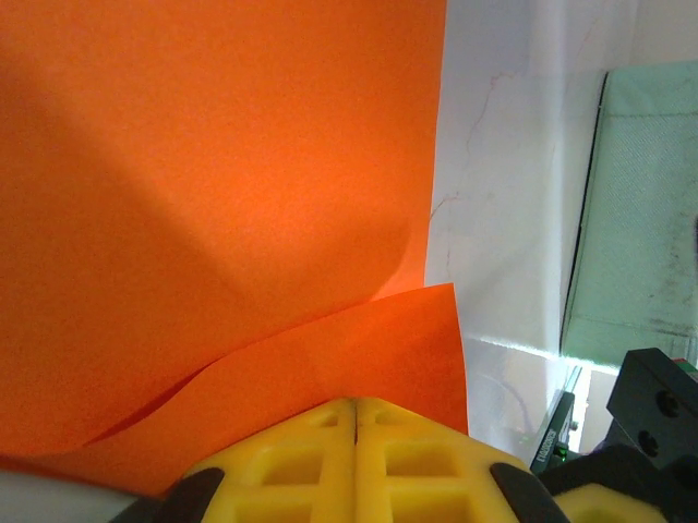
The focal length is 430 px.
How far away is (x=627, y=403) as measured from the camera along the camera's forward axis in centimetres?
12.1

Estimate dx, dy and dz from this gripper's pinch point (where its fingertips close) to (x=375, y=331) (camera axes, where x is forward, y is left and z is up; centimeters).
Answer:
(0.4, -0.4, 1.9)

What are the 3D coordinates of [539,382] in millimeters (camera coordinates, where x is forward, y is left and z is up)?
(305, -136, -87)

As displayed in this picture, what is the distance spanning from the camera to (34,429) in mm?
49

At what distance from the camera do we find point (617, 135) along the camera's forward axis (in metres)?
0.321

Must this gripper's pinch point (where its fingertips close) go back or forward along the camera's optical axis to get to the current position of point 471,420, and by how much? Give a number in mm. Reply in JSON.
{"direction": "forward", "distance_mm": 92}

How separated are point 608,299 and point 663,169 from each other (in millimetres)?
101

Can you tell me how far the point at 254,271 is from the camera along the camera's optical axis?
0.233 feet

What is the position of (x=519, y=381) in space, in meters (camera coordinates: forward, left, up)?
(0.251, -0.100, -0.071)

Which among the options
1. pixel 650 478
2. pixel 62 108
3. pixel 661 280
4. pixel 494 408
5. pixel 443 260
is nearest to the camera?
pixel 62 108

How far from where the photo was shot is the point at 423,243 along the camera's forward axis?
119 millimetres

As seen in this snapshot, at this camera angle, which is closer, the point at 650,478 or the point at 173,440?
the point at 173,440

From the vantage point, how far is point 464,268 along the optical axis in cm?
14.9

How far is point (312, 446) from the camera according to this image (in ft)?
0.235

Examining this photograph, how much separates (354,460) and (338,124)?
0.195 feet

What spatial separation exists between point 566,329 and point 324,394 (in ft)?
1.032

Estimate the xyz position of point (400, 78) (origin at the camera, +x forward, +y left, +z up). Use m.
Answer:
(0.098, -0.012, 0.042)

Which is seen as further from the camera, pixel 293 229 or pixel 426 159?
pixel 426 159

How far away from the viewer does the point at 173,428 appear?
62 millimetres

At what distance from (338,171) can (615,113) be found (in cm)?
32.7

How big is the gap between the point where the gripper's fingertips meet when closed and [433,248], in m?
0.056

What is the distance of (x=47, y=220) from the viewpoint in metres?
0.046

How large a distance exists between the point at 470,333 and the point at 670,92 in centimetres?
27.1

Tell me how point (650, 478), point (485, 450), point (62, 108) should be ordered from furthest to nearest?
1. point (650, 478)
2. point (485, 450)
3. point (62, 108)

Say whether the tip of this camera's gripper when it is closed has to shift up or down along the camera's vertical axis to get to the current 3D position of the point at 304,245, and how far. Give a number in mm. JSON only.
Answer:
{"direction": "up", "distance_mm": 38}
